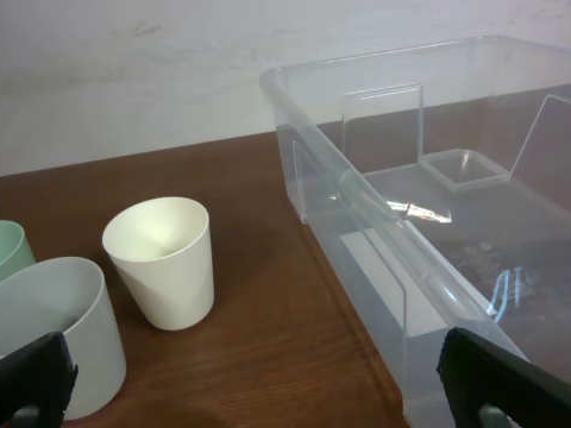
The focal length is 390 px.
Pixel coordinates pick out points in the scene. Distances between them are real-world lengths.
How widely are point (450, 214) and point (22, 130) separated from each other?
1.868 feet

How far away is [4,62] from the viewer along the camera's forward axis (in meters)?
0.477

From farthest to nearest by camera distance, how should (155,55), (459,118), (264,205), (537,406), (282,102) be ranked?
(155,55) → (459,118) → (264,205) → (282,102) → (537,406)

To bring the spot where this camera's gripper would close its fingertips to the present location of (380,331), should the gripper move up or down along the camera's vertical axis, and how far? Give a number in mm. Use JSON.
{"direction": "down", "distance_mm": 42}

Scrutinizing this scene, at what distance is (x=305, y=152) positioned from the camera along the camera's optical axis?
0.301 meters

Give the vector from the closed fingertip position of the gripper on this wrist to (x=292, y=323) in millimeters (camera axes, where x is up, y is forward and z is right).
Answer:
(-51, 204, 12)

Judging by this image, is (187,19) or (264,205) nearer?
(264,205)

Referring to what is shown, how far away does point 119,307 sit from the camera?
0.322 metres

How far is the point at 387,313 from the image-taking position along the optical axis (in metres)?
0.236

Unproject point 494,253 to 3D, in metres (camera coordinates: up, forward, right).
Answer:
(-0.035, 0.348, 0.182)

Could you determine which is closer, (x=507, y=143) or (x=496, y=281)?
(x=496, y=281)

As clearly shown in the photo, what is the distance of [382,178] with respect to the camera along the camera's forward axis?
18.36 inches

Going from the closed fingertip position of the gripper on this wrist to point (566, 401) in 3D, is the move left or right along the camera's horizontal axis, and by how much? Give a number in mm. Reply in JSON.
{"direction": "right", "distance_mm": 51}

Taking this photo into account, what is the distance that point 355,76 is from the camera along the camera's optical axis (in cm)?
41.5

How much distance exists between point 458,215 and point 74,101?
0.512 meters

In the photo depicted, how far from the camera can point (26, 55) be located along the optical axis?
18.88 inches

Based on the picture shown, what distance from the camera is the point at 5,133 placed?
52.2 centimetres

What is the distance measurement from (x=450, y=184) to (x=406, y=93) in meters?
0.113

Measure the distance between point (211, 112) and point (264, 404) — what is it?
44.3 cm

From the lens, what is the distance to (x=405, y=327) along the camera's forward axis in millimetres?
201

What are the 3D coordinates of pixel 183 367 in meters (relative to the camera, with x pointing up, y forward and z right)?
(-0.110, 0.271, -0.073)

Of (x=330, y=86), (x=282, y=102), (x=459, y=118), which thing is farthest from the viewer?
(x=459, y=118)

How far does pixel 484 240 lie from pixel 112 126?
50.1 centimetres

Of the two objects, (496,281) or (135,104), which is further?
(135,104)

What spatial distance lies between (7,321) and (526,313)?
359mm

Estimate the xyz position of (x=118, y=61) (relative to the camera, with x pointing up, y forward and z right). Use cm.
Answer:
(20.8, 51.0, -22.8)

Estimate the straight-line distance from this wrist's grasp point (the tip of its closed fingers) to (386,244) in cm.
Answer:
9.6
